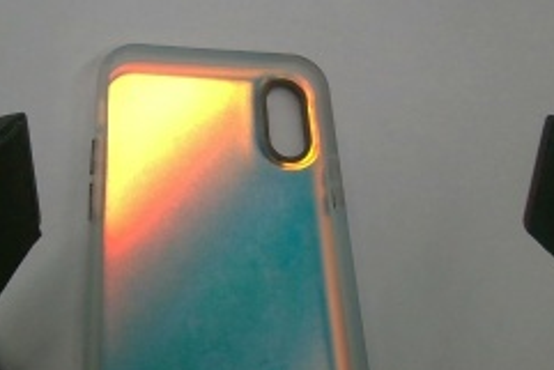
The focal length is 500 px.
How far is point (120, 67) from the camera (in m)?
0.163
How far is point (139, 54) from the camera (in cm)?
16.7
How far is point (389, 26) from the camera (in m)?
0.199
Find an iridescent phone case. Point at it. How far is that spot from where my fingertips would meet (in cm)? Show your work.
Where the fingertips would meet: at (272, 133), depth ≈ 11.2 cm
Iridescent phone case: at (226, 318), depth ≈ 14.0 cm
Ahead = object depth − fingertip depth = 14.0 − 11.2 = 2.8 cm
Right of the fingertips ≈ -1.0 cm
Down from the fingertips ≈ 5.2 cm
Straight-line distance = √(ahead² + right² + down²) = √(2.8² + (-1.0)² + 5.2²) = 6.0 cm
